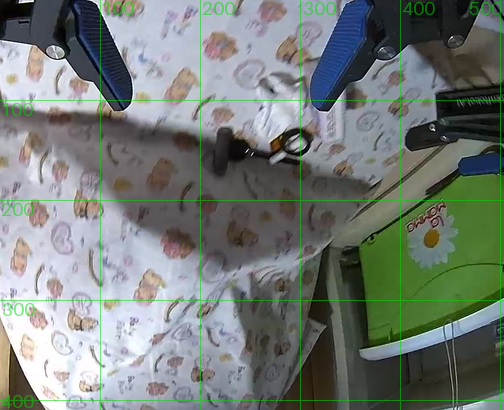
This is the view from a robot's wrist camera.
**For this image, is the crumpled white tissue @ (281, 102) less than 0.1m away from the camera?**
No.

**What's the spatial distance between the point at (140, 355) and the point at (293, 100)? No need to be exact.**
0.35m.

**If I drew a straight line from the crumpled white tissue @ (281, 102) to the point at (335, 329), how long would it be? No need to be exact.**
0.49m.

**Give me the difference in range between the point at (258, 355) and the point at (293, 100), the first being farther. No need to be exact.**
0.14m.

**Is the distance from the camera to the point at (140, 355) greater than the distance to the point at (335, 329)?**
No.

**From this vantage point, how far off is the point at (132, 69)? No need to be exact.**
0.22m.

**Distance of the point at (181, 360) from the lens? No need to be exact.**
0.33m.

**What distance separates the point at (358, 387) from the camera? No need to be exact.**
0.47m.

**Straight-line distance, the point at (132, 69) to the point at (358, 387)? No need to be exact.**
0.70m.

